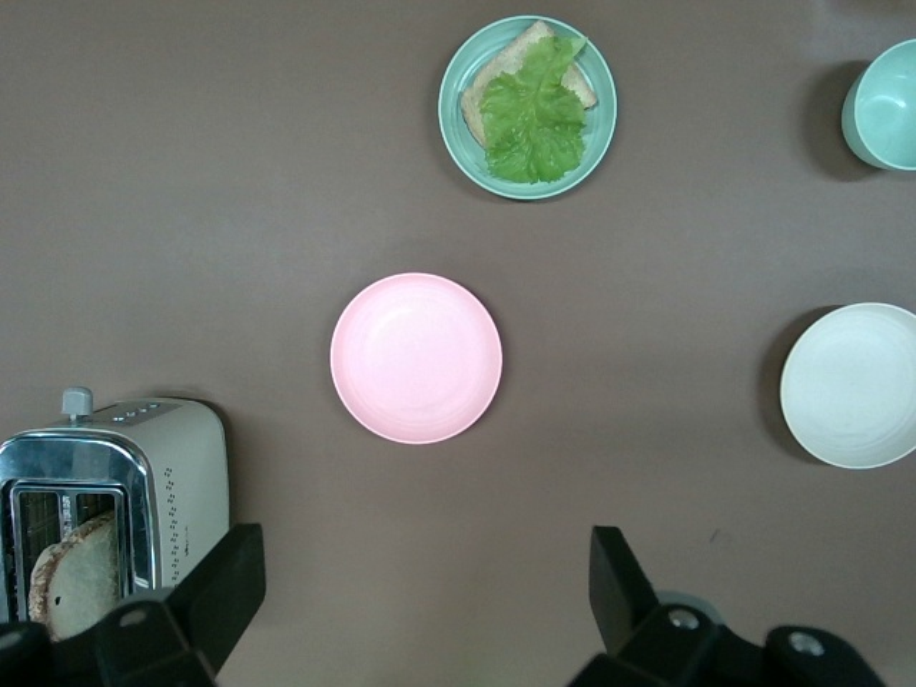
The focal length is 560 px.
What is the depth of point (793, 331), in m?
0.661
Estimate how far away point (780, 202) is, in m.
0.647
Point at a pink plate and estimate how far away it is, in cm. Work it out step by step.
Position in the image: (415, 358)
Endpoints: (329, 359), (503, 359)
Apparent span = 503 − 329 = 174 px
Real span ≈ 20.2 cm
Depth = focal length × real span / apparent span = 560 × 20.2 / 174 = 65.0 cm
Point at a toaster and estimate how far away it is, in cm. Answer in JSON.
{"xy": [122, 487], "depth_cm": 48.2}
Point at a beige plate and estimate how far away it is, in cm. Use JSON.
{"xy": [855, 384], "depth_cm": 65.6}
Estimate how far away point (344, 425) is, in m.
0.672
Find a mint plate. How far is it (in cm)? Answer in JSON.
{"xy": [467, 149], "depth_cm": 62.9}
